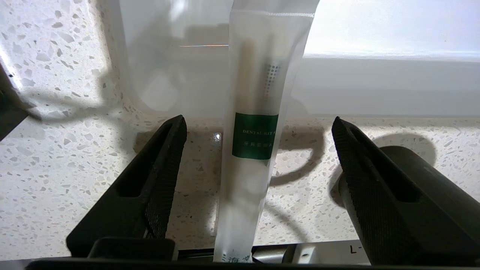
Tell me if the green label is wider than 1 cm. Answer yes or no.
Yes.
